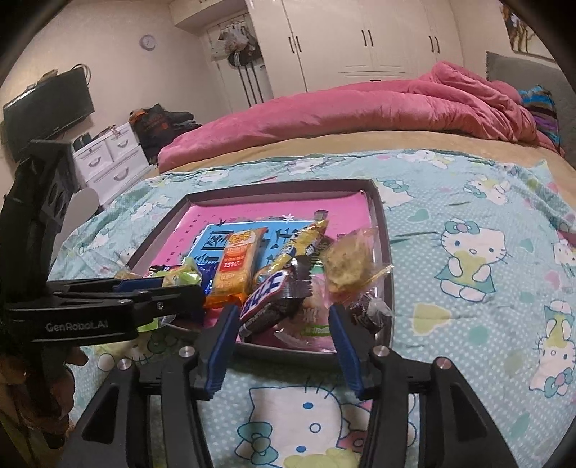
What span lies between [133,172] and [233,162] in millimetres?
1265

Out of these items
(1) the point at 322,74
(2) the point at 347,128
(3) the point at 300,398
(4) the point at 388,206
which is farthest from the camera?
(1) the point at 322,74

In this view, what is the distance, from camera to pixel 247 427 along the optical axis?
121mm

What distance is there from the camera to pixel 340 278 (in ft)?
0.53

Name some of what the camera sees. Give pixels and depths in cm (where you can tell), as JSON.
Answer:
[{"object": "clear wrapped pastry", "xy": [346, 266]}, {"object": "Hello Kitty sheet", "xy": [468, 252], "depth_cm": 17.4}, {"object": "pink duvet", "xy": [360, 108], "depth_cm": 50.1}, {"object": "small dark candy", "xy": [371, 313], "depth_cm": 12.8}]

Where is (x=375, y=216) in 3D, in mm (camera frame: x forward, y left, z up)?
(235, -103, 41)

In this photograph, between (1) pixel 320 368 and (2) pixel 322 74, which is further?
(2) pixel 322 74

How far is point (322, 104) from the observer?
0.53 m

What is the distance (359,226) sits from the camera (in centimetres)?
24.0

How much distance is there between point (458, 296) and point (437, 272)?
33 mm

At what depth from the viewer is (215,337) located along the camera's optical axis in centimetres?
8.5

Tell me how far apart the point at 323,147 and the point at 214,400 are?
495mm

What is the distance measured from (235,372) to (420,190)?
1.036 ft

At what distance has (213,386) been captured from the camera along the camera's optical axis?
0.215 ft

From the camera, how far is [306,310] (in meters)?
0.14

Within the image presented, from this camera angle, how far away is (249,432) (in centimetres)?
11.8

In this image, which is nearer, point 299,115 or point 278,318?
point 278,318

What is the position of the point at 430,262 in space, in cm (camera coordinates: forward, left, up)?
(18.4, -14.3, -1.1)
